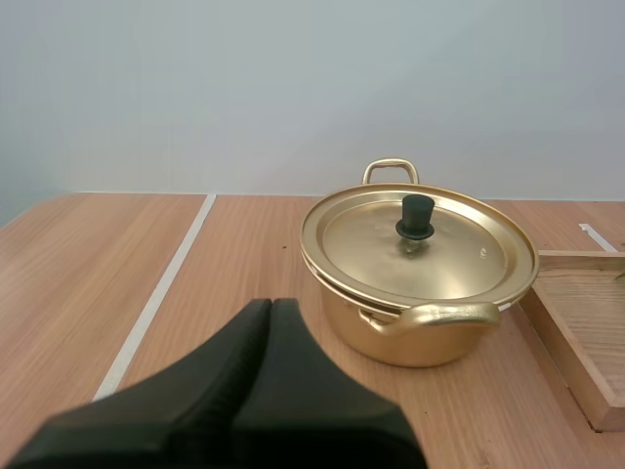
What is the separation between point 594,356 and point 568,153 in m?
0.280

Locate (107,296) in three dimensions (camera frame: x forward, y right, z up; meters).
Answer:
(0.337, -0.189, -0.056)

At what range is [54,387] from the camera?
10.16 inches

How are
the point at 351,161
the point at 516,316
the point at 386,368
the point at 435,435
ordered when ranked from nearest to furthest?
the point at 435,435, the point at 386,368, the point at 516,316, the point at 351,161

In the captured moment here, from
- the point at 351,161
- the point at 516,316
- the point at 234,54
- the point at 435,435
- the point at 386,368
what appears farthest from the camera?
the point at 351,161

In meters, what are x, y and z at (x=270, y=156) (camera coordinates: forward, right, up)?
(0.467, -0.059, 0.094)

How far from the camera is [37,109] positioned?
44.8cm

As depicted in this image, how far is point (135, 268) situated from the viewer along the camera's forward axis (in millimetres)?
373

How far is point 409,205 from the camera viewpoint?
27.3cm

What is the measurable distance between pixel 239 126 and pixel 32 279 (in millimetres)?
263

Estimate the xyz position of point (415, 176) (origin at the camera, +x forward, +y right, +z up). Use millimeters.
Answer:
(362, 91, 55)

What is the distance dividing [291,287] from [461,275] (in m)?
0.157

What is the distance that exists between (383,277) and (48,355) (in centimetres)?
25.5

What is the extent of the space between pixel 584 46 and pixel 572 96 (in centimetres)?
5.0

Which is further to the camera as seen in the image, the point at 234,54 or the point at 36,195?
the point at 36,195

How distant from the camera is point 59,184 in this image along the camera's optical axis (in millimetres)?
503

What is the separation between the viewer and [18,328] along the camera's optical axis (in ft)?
0.999

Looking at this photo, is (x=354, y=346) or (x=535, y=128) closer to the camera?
(x=354, y=346)

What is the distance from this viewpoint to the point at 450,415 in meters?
0.242

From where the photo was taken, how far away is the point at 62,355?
0.926ft

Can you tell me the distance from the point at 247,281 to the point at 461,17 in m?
0.337

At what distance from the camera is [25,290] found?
1.128 ft

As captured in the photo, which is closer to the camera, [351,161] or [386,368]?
[386,368]
